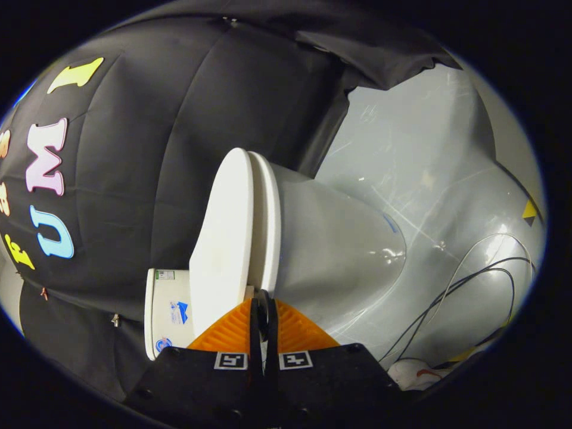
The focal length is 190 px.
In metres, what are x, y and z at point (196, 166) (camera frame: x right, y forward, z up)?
(-0.346, 0.673, 0.219)

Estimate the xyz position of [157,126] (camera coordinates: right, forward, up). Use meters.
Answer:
(-0.447, 0.500, 0.373)

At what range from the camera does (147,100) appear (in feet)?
1.36

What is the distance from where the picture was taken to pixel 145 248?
2.366ft

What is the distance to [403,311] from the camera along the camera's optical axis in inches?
16.74

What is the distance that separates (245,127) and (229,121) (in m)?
0.08

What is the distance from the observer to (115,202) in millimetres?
546

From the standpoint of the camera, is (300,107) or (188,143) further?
(300,107)

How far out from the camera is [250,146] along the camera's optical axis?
29.40 inches

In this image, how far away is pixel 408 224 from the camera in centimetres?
54.3

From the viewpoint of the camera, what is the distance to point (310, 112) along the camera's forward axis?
31.05 inches

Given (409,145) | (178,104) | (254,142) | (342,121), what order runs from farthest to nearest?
(342,121), (254,142), (409,145), (178,104)

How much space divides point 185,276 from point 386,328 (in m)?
0.70

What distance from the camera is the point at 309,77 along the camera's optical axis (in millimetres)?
667

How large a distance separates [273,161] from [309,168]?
260 mm

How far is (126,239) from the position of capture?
64.4 cm

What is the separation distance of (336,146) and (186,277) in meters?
0.98

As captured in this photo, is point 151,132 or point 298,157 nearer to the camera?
point 151,132

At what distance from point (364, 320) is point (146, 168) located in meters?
1.00

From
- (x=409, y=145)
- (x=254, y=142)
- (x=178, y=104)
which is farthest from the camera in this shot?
(x=254, y=142)

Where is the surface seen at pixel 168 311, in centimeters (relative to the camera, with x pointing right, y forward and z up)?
(-32.5, 40.0, -31.9)

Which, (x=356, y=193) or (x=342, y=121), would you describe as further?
(x=342, y=121)

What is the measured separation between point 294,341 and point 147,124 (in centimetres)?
77.4
